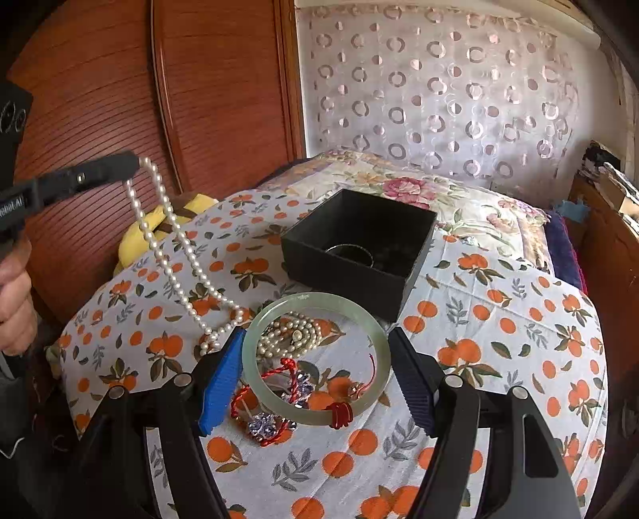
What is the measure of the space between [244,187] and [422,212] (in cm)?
103.4

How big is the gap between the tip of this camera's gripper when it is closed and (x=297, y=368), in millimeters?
79

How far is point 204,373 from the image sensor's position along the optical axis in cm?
7.7

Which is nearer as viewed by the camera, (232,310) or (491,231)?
(232,310)

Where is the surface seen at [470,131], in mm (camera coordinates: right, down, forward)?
(1174, -1058, 1401)

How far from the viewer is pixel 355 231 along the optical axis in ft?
1.038

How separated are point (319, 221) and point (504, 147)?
77.22 inches

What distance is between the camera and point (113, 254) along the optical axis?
2.138 feet

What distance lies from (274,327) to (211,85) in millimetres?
1018

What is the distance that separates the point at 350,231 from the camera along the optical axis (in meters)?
0.319

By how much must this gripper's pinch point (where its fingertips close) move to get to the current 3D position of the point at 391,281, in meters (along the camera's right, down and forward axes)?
(0.057, -0.027, 0.057)

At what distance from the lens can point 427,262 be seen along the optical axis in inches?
10.79

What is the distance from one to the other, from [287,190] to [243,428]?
2.997 feet

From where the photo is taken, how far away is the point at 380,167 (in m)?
1.249

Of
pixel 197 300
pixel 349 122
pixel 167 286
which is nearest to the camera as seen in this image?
pixel 197 300

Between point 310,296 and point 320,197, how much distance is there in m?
0.910

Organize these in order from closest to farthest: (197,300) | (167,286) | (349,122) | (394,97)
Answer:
(197,300) → (167,286) → (394,97) → (349,122)

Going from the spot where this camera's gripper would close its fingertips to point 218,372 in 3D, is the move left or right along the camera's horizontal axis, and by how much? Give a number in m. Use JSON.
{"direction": "left", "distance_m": 0.038}

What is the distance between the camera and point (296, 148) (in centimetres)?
132.6

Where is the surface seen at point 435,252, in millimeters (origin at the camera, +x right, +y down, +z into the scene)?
(149, -21, 287)

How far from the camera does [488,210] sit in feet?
2.901

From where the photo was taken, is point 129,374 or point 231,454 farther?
point 129,374

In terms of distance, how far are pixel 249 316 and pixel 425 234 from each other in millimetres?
212

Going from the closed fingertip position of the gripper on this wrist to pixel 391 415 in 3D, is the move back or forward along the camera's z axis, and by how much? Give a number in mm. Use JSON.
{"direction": "forward", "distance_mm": 25}

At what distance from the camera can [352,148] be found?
203.4 cm

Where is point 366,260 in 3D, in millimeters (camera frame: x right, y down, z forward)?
(54, -10, 269)

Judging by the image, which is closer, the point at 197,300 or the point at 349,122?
the point at 197,300
